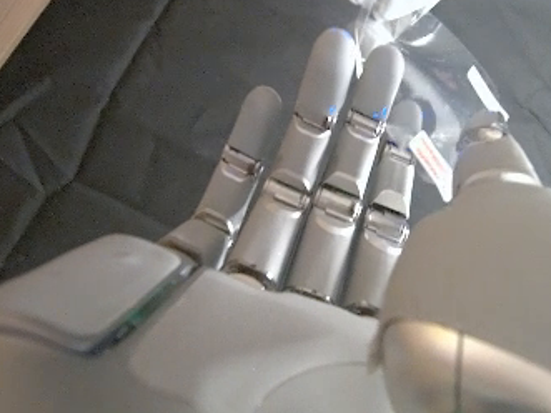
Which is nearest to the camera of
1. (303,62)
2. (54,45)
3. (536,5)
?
(54,45)

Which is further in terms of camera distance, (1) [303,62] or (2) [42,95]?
(1) [303,62]

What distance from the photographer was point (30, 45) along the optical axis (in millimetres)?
461

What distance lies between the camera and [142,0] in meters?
0.477

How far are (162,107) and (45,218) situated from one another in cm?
17.9

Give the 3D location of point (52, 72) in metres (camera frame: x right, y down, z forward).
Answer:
(-0.240, -0.138, 0.467)

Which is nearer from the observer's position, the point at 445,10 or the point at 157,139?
the point at 157,139

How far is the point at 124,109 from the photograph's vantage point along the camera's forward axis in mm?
486

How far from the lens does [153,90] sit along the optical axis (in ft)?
1.609

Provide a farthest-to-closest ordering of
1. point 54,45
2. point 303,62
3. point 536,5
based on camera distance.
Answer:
point 536,5 → point 303,62 → point 54,45

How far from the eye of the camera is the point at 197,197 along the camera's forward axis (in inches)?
20.52

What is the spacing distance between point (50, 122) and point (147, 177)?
111 millimetres

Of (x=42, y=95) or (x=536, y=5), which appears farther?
(x=536, y=5)

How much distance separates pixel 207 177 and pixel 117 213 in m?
0.114

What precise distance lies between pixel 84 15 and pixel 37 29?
48 millimetres

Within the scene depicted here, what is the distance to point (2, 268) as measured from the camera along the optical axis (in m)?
0.490

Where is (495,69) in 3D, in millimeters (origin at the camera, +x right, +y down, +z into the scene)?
(393, -227, 600)

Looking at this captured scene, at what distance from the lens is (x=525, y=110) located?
24.73 inches

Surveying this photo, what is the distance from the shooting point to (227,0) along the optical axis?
495 mm

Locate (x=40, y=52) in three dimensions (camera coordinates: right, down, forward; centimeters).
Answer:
(-25.0, -15.6, 46.3)

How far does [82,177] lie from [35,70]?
0.376 ft

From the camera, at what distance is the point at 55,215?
49.0 centimetres

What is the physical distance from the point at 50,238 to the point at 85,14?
243 mm
